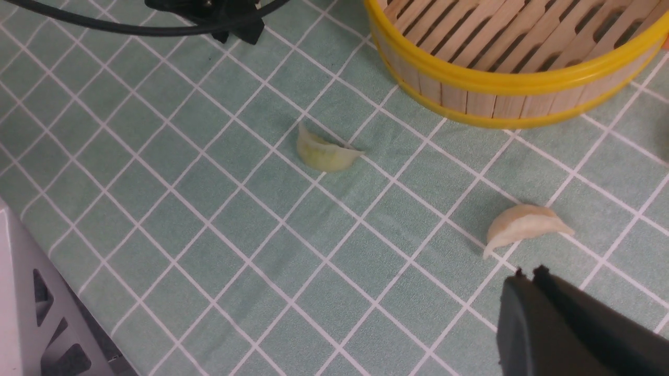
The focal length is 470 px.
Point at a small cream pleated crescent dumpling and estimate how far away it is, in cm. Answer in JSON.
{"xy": [326, 157], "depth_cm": 35.2}
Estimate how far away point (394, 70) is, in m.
0.361
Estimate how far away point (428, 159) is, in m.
0.359
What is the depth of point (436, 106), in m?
0.354
